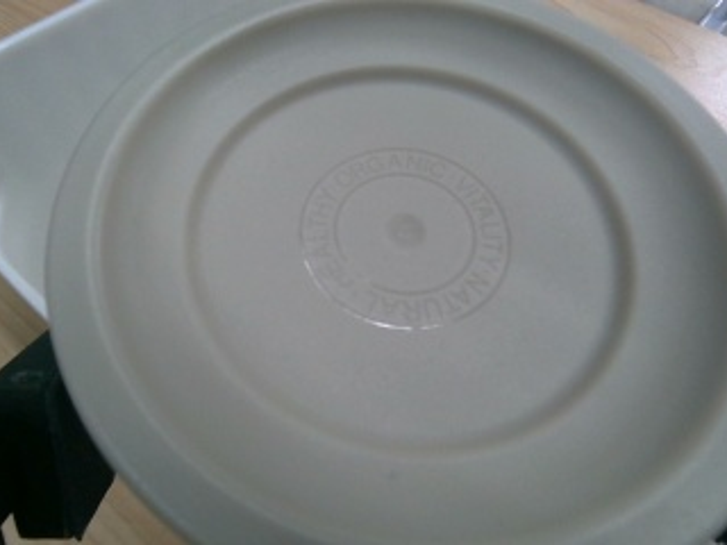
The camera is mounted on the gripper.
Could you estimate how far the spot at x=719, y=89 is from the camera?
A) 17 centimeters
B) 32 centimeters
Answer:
B)
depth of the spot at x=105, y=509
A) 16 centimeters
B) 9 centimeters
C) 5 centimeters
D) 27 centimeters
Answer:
A)
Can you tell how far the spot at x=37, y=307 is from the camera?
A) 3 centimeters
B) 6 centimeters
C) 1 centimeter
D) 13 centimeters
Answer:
D)
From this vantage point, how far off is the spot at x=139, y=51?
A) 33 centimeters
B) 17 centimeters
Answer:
B)
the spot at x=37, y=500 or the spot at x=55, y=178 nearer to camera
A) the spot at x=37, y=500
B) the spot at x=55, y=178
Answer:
A)
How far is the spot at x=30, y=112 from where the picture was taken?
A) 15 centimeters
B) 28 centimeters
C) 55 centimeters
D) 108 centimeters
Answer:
A)
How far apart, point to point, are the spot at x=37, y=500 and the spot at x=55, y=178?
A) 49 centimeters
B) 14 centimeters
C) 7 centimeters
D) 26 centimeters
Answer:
B)
